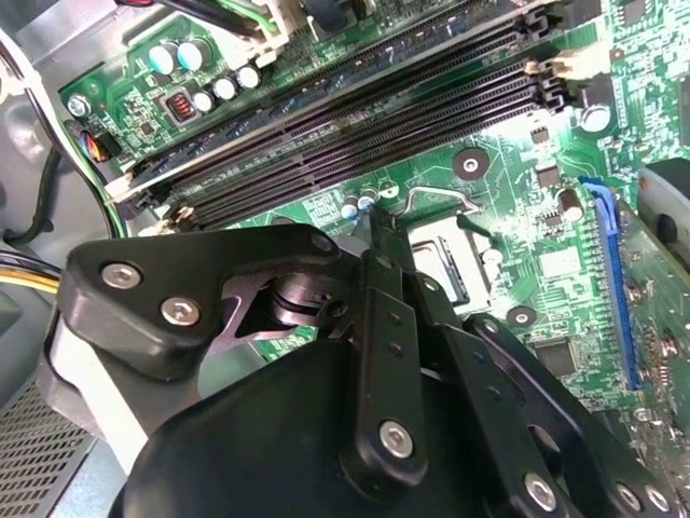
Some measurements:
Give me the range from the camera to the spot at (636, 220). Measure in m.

0.119

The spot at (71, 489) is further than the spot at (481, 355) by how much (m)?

0.035

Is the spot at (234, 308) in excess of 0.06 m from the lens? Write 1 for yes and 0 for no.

1

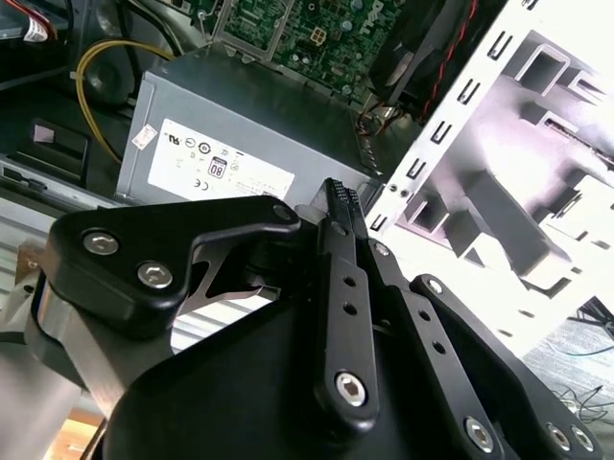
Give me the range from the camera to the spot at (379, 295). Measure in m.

0.106

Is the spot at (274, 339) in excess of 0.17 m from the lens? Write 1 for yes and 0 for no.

0

